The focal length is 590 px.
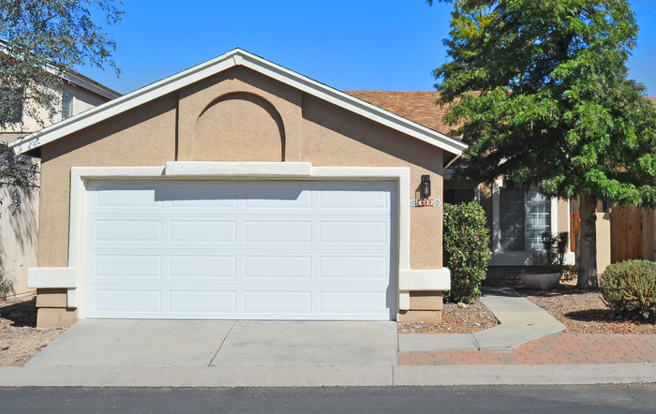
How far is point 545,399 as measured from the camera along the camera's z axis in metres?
6.14

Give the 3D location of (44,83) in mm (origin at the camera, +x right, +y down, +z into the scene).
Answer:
(-4733, -2057, 9859)

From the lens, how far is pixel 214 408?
598 cm

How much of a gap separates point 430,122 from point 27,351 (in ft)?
32.9

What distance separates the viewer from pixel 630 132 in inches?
403

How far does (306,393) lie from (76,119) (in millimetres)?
5828

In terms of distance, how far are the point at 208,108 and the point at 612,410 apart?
7.12 meters

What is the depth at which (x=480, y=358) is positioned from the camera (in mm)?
7625

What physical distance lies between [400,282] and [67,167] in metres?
5.68

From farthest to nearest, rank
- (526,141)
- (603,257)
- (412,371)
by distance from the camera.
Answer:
(603,257) → (526,141) → (412,371)

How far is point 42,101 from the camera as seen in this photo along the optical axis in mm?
9961

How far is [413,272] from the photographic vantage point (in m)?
9.32

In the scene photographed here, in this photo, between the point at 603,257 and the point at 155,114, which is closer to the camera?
the point at 155,114

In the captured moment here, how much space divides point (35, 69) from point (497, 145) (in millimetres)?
8318

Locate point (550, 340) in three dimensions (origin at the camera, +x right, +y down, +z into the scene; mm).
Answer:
(3156, 1894, 8375)

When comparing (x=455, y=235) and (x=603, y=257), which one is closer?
(x=455, y=235)

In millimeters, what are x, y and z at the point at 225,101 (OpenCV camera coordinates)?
(-1685, -1731, 9695)

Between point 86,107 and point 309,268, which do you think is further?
point 86,107

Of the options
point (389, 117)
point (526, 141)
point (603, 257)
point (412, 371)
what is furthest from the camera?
point (603, 257)

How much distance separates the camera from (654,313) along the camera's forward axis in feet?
30.0

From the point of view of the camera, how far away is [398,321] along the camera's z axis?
31.0 ft

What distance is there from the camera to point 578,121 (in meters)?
10.3

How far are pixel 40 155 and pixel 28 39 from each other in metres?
1.88
